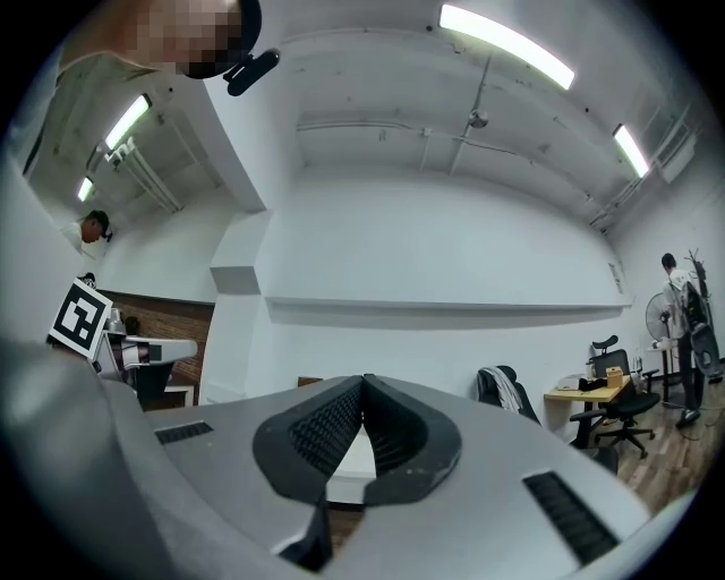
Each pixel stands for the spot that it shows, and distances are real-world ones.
### What distance is there between point (508, 309) and point (509, 271)? Answer in a sentence.
A straight line from point (508, 309) to point (509, 271) would be 31 cm long.

### How distant is point (495, 318) from point (266, 352)? Answer in a sentence.
The real-world distance between point (266, 352) and point (495, 318) is approximately 170 cm.

### How far is point (440, 308) from where the picture was taken? Answer in a sentence.
Point (440, 308) has a depth from the camera of 116 cm.

### Give me the depth of point (489, 324). Answer in a sentence.
The distance from the camera to point (489, 324) is 111 cm.

### Is point (508, 309) farther from the camera than point (240, 252)? Answer yes or no.
yes

### Distance from camera to point (266, 352): does it exceed 200 cm? Answer yes or no.
no

### How far does point (495, 318) lie from the point of view of this shot? Answer in a sentence.
The z-distance from the camera to point (495, 318) is 112 cm.

